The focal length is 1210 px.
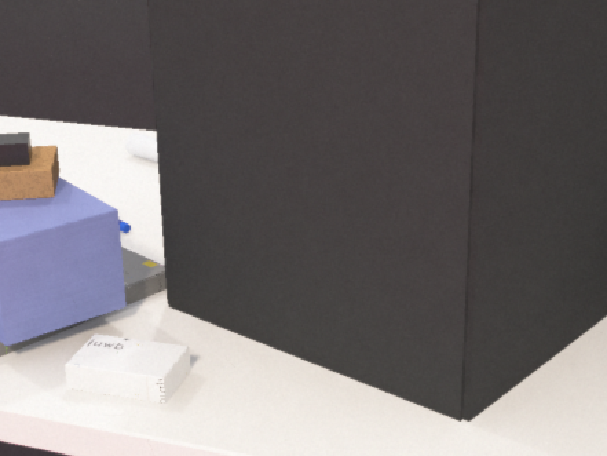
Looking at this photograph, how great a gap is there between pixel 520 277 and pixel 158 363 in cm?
26.6

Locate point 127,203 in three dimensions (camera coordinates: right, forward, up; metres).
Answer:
(-0.180, 1.228, 0.025)

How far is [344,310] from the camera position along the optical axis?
2.875ft

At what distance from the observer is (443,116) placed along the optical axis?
2.516 feet

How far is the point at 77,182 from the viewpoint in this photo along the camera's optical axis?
4.220ft

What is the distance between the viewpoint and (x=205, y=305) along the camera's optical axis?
3.201 feet

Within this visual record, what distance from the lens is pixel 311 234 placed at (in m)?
0.874

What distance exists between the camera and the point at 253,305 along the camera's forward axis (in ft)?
3.078

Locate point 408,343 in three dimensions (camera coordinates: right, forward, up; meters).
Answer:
(0.073, 0.847, -0.081)

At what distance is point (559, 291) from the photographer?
0.900 metres

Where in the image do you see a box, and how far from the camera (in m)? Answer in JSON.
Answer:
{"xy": [15, 255], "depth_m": 0.892}

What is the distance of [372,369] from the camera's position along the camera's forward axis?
34.53 inches
